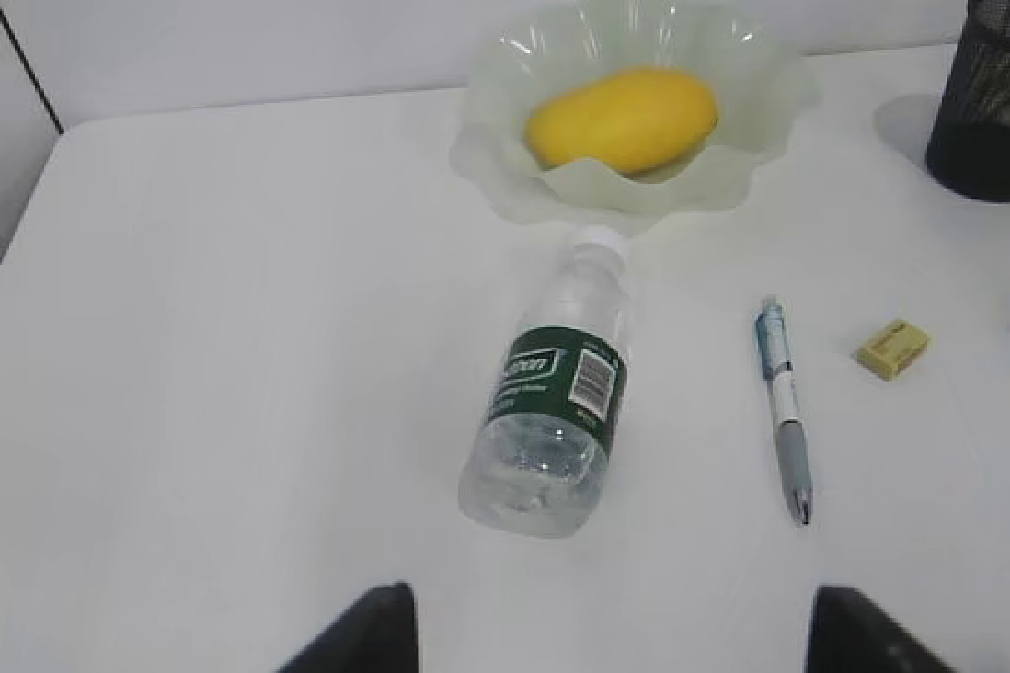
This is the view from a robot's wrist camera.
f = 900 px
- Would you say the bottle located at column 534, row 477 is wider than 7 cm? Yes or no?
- no
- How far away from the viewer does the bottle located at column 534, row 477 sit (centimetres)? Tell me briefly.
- It's roughly 38.7 cm from the lens.
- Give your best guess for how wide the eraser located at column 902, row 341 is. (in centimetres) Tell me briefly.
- Maybe 2.3 cm.
